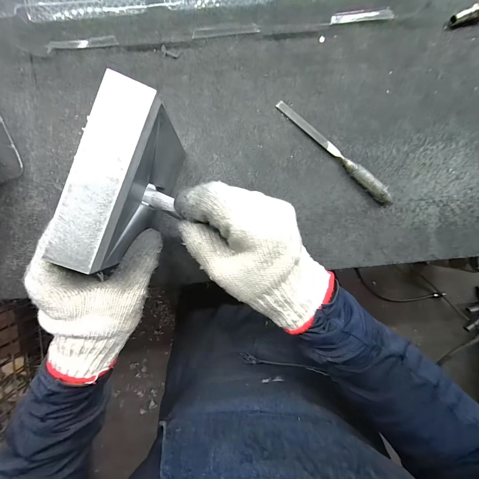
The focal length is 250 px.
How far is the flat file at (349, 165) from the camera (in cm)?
29.7
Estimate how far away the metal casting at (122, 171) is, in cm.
20.7
